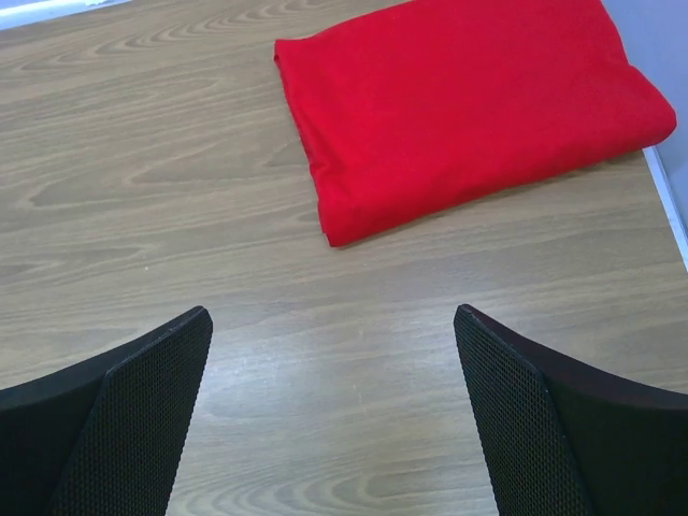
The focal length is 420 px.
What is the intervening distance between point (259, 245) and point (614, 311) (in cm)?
27.6

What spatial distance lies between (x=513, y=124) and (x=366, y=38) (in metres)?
0.15

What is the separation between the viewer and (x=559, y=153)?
0.31 meters

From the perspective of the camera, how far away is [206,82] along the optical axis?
0.42 metres

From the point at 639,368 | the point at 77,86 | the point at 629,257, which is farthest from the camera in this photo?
the point at 77,86

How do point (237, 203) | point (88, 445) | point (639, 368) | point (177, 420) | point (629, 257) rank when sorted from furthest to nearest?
point (237, 203), point (629, 257), point (639, 368), point (177, 420), point (88, 445)

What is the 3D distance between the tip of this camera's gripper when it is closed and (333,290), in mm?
187

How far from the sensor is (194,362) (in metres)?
0.13

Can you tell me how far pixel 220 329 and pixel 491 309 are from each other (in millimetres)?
212

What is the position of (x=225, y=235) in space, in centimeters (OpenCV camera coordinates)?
(-10.5, -2.1, 36.5)

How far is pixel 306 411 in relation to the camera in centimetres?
31.2

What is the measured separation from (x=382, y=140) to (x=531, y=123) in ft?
0.38

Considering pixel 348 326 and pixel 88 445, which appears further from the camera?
pixel 348 326

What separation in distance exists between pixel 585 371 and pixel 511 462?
3.0cm

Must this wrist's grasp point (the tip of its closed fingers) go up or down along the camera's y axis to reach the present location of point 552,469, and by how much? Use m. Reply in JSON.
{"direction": "down", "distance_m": 0.020}

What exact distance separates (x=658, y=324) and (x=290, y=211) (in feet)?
0.95

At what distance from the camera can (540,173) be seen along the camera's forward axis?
1.051ft

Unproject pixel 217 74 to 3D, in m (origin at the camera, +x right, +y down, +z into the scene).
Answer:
(-0.130, -0.186, 0.421)

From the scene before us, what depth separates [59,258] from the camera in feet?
1.26

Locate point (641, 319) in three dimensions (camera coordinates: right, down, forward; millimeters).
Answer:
(208, 42, 295)

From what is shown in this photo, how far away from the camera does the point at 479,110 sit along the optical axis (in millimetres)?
332

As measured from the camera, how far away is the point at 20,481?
0.212 ft

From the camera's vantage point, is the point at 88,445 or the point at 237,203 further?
the point at 237,203

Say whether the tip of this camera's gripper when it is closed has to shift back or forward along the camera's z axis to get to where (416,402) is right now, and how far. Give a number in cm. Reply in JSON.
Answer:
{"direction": "forward", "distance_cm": 15.3}

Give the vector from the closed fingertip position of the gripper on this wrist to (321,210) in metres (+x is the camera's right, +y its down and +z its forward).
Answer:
(-0.013, -0.058, 0.173)

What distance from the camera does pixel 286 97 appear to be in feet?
1.23

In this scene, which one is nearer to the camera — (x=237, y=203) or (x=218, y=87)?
(x=237, y=203)
